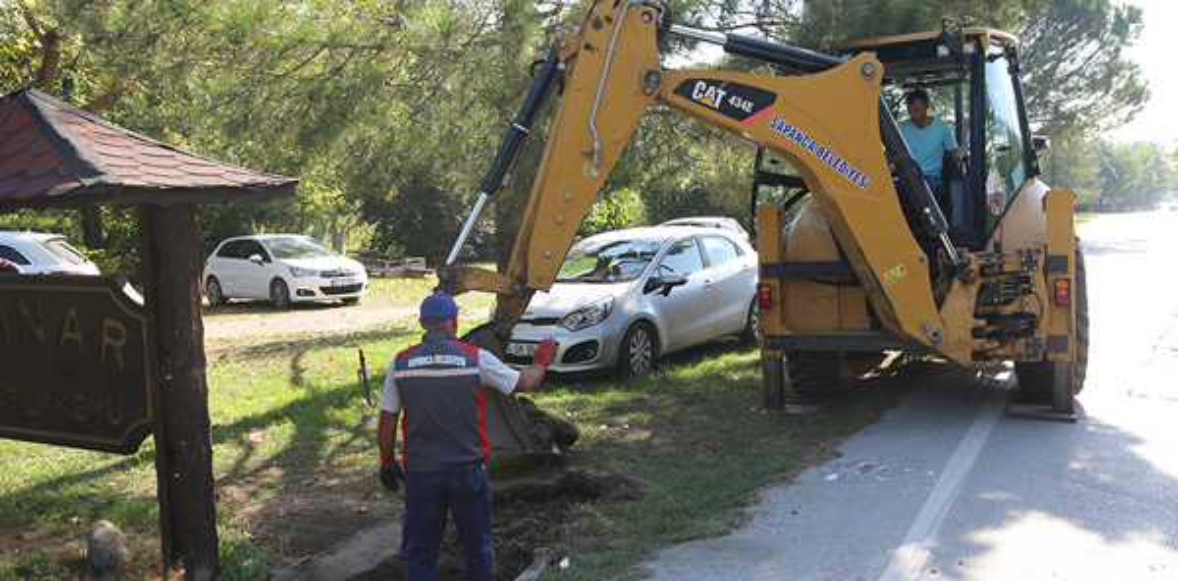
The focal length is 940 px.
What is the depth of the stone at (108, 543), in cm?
517.2
